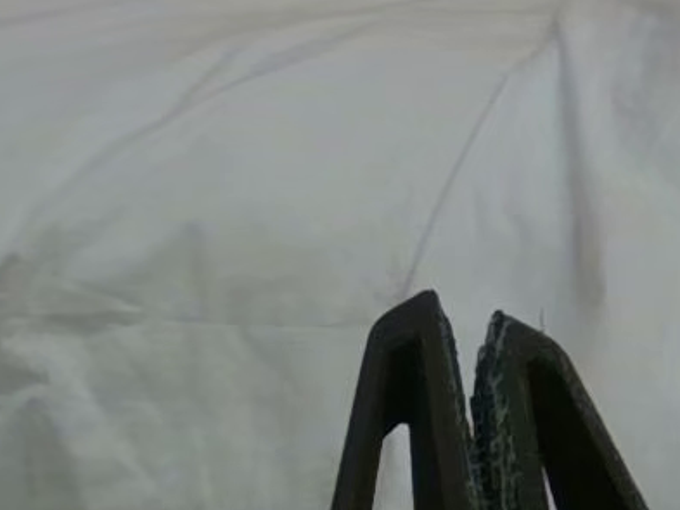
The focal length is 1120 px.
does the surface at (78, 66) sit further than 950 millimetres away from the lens no
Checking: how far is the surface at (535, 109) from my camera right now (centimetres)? 55.6
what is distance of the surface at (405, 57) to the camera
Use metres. 0.602
